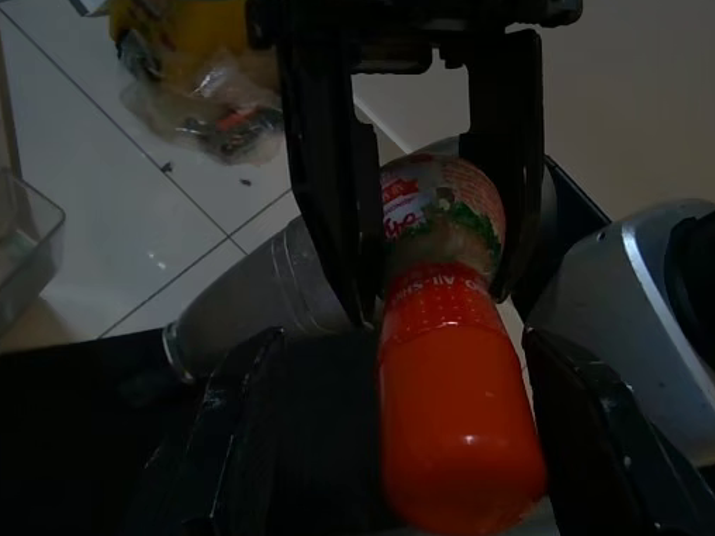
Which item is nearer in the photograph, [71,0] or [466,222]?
[466,222]

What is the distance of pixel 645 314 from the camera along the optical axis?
0.821 feet

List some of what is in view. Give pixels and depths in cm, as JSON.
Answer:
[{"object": "orange cap", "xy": [453, 424], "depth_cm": 8.7}]

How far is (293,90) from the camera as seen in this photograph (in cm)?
13.3

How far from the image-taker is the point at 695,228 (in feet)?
0.844

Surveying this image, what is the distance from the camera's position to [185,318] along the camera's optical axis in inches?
19.61

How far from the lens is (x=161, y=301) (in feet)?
2.810

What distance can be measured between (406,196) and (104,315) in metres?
0.786

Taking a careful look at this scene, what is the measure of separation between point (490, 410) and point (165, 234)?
0.885 meters

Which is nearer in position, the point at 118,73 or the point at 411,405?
the point at 411,405

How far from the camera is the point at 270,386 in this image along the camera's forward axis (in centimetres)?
9.5

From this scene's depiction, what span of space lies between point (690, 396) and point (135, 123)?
3.109 feet

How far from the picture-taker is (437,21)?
13.5 cm

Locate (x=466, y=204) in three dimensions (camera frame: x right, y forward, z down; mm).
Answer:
(26, 135, -15)

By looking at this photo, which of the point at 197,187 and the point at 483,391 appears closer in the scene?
the point at 483,391

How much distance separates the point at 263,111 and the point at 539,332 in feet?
3.045

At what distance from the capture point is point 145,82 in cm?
97.6

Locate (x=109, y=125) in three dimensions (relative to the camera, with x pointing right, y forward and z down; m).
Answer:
(-0.410, 0.957, -0.236)
